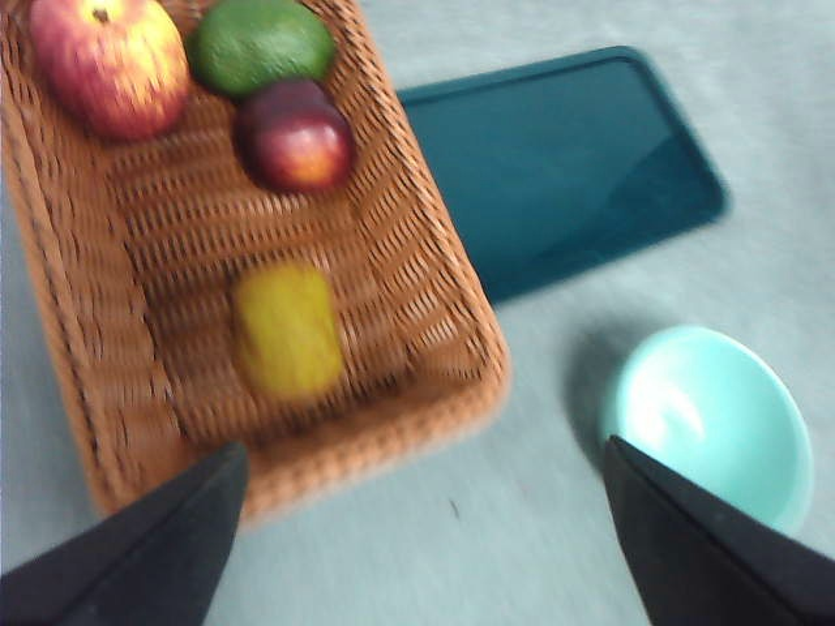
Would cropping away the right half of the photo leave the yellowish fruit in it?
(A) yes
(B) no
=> (A) yes
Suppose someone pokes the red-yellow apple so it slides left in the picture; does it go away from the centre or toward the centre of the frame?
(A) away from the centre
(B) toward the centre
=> (A) away from the centre
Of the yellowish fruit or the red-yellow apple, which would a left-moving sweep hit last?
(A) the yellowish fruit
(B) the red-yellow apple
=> (B) the red-yellow apple
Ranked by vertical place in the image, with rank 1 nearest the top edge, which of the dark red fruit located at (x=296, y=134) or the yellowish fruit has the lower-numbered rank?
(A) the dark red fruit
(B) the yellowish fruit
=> (A) the dark red fruit
